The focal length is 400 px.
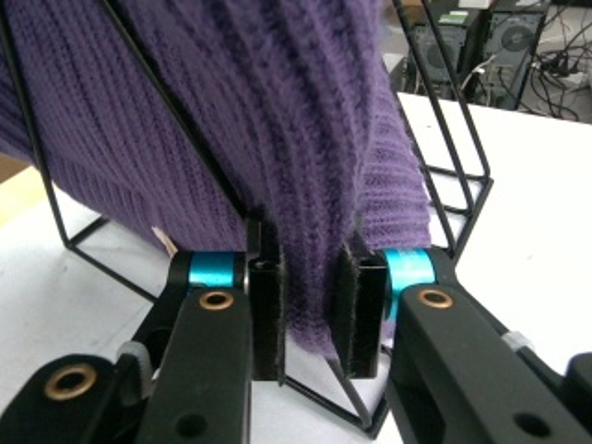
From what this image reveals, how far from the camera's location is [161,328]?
6.8cm

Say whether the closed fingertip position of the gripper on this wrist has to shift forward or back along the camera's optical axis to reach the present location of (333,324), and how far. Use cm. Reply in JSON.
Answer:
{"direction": "back", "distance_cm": 1.8}

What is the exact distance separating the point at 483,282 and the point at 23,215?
27.7cm

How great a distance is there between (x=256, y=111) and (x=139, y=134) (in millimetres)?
43

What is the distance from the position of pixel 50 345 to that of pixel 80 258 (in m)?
0.056

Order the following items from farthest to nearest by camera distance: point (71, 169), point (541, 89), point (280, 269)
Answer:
point (541, 89) > point (71, 169) > point (280, 269)

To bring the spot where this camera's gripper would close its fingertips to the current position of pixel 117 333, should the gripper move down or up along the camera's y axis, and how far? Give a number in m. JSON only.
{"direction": "down", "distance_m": 0.047}

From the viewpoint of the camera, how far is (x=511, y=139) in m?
0.273

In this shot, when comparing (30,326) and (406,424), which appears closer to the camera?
(406,424)

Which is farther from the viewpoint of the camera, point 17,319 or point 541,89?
point 541,89

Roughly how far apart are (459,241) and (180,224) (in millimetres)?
142

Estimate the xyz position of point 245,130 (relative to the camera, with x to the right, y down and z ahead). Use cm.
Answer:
(-1.0, -1.8, 7.8)

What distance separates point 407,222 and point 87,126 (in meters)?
0.094

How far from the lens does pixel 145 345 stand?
64 millimetres

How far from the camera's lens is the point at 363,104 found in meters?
0.078

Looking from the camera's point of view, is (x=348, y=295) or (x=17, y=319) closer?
(x=348, y=295)

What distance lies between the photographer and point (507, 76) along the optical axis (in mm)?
1411

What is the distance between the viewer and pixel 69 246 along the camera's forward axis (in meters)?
0.225

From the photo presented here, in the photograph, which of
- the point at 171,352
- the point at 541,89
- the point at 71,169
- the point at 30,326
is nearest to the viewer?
the point at 171,352

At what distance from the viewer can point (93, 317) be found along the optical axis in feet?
0.625

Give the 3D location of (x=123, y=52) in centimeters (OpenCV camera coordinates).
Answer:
(-3.9, -3.8, 8.6)

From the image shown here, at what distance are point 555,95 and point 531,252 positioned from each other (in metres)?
1.657

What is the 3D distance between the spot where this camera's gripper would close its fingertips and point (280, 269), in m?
0.032

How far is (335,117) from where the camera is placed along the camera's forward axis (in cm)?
7.5

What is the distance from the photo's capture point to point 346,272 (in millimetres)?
84

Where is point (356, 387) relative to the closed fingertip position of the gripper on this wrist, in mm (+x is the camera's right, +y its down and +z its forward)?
(25, 58, 46)

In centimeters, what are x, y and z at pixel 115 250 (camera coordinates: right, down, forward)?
(-10.3, 1.6, 22.2)
